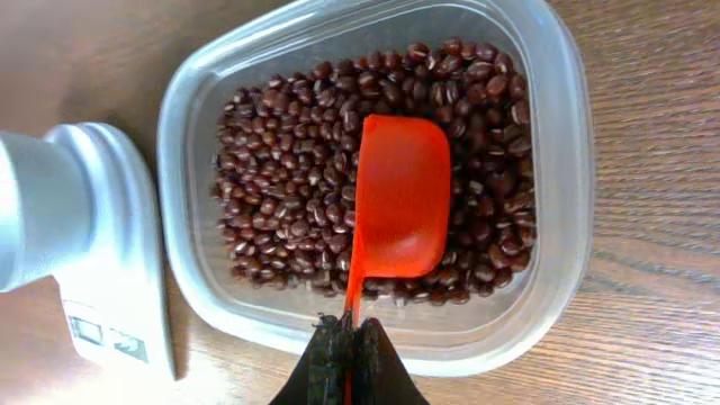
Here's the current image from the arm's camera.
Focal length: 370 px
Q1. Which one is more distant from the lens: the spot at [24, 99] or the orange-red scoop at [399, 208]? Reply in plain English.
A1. Measured from the camera, the farther of the spot at [24, 99] and the orange-red scoop at [399, 208] is the spot at [24, 99].

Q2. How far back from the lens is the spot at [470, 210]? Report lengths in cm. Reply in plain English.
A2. The spot at [470, 210] has a depth from the camera of 12.7 centimetres.

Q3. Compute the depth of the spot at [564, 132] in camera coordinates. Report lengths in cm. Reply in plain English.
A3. Relative to the camera, the spot at [564, 132] sits at a depth of 8.2 centimetres.

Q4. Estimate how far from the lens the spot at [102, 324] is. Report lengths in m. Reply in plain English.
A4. The camera is separated from the spot at [102, 324] by 0.324 metres.

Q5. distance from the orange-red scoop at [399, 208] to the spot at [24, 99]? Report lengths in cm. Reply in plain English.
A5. A string stretched from the orange-red scoop at [399, 208] to the spot at [24, 99] would measure 53.7 centimetres.

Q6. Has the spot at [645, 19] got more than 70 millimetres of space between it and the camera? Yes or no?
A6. yes

